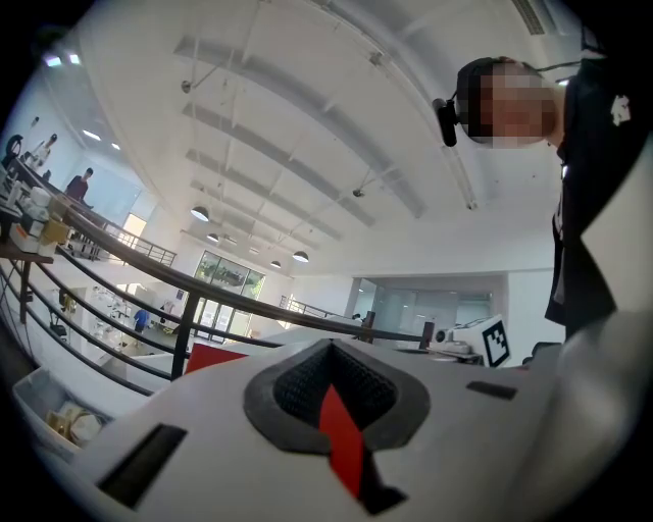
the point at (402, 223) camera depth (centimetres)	366
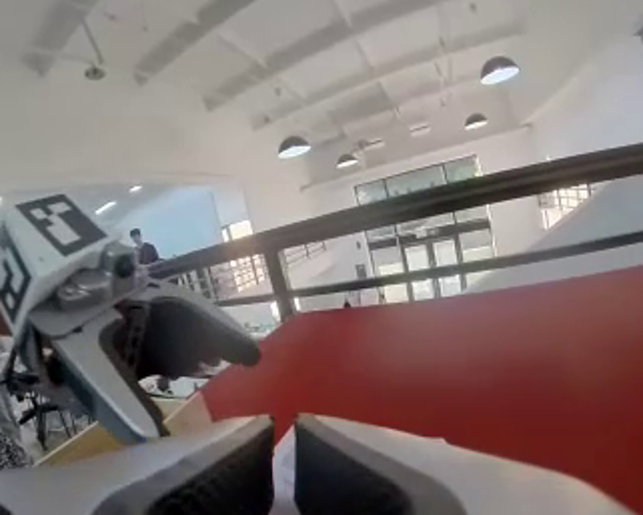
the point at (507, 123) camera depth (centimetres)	584
